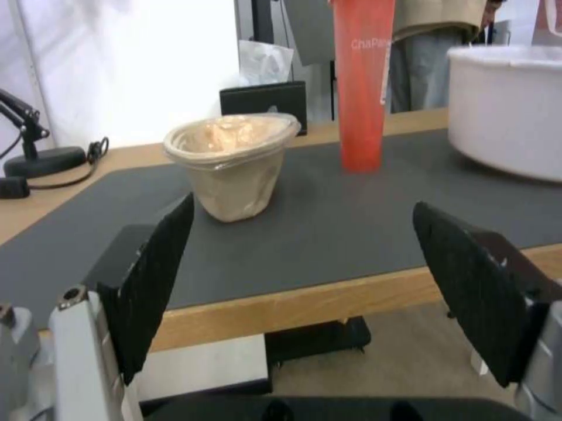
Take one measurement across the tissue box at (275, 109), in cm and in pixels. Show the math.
Physical span ≈ 19.0 cm
Opposite edges: (221, 112), (306, 108)
Span in the image = √((306 − 221)² + (112 − 108)²) = 85 px
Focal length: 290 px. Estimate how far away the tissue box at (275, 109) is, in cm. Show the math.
Distance = focal length × physical span / span in the image = 290 × 19.0 / 85 = 64.8 cm
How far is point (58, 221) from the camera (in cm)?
35.5
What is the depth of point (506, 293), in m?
0.077
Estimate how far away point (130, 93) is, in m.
0.753
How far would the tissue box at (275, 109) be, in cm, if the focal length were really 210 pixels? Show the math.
Distance = focal length × physical span / span in the image = 210 × 19.0 / 85 = 46.9 cm
